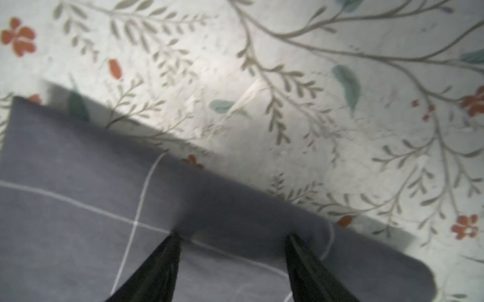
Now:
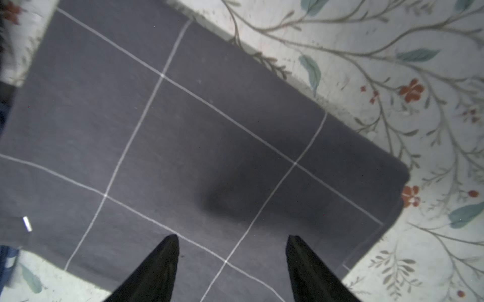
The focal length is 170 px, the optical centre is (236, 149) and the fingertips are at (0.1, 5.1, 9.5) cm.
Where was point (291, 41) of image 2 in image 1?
[322, 48]
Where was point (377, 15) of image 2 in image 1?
[437, 5]
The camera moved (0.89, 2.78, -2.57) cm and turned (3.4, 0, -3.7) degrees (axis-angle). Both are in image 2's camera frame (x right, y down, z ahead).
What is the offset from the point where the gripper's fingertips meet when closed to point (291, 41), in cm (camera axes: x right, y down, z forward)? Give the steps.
Same point in image 1: (322, 48)
Lens distortion: small
Corrected for the turn = (322, 48) rotated by (-3.4, 0, 3.7) degrees = (325, 67)
Shift in x = 325 - 291 = 34 px
Pixels from centre = 325 - 236 = 89 px
Depth = (focal length * move right - pixels from centre * move ahead) / shift = (170 * 0.89 - 89 * (-2.57)) / 34 = (151.3 - (-228.73)) / 34 = 380.03 / 34 = 11.2 cm
Right of the camera ~ 3.7 cm
Down from the camera ~ -6.6 cm
Offset = (right, down, depth) - fingertips = (3.7, -6.6, 11.2) - (0.1, 5.1, 9.5) = (3.6, -11.7, 1.7) cm
Between the fingers? no
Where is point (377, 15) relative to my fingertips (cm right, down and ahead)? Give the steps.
Same point in image 1: (437, 5)
Lens distortion: small
Corrected for the turn = (437, 5) rotated by (-3.4, 0, 3.7) degrees = (436, 34)
Shift in x = 436 - 377 = 59 px
Pixels from centre = 436 - 236 = 200 px
Depth = (focal length * move right - pixels from centre * move ahead) / shift = (170 * 0.89 - 200 * (-2.57)) / 59 = (151.3 - (-514)) / 59 = 665.3 / 59 = 11.3 cm
Right of the camera ~ 9.4 cm
Down from the camera ~ -8.3 cm
Offset = (right, down, depth) - fingertips = (9.4, -8.3, 11.3) - (0.1, 5.1, 9.5) = (9.3, -13.4, 1.8) cm
Between the fingers? no
